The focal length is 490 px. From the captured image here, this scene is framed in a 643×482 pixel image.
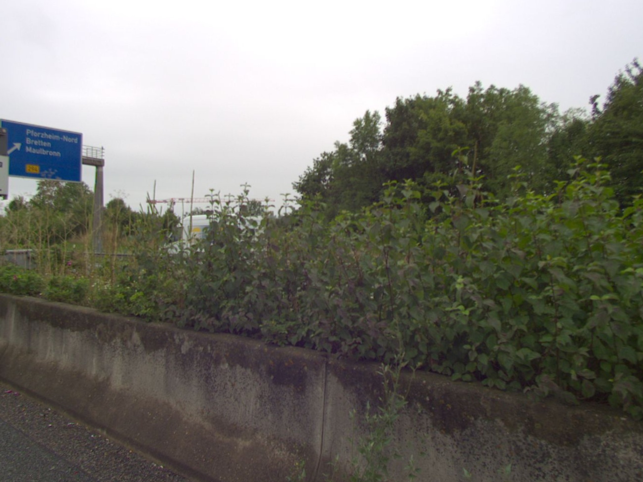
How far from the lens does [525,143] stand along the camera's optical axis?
87.9ft

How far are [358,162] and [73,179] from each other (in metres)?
24.2

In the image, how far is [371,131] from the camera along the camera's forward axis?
1460 inches

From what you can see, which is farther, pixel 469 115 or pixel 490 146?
pixel 469 115

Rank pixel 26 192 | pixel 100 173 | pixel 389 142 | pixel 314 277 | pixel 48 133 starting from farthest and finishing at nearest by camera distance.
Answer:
pixel 100 173 > pixel 48 133 > pixel 389 142 > pixel 26 192 > pixel 314 277

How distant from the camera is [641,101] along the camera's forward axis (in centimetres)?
2547

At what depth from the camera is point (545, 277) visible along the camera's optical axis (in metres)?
2.44

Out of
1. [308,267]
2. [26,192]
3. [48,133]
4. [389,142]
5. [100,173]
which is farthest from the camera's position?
[100,173]

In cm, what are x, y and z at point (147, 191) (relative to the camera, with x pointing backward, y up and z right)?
(-450, 45, -163)

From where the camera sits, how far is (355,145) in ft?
120

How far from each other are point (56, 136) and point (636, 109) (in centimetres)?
3931

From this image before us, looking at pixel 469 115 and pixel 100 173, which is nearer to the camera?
pixel 469 115

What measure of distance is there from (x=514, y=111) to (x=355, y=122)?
12499 mm

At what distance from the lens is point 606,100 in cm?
3050

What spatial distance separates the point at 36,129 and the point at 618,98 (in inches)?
1572

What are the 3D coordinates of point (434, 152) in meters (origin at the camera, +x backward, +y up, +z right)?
(-31.40, 5.33, 6.93)

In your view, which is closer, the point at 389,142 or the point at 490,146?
the point at 490,146

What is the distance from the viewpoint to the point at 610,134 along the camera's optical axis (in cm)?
2605

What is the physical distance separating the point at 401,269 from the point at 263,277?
4.31ft

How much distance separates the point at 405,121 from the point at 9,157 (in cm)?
3043

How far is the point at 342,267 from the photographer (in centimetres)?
306

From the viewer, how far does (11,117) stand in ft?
118

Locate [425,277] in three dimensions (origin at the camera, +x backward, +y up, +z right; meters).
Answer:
(-3.12, -0.22, 0.63)
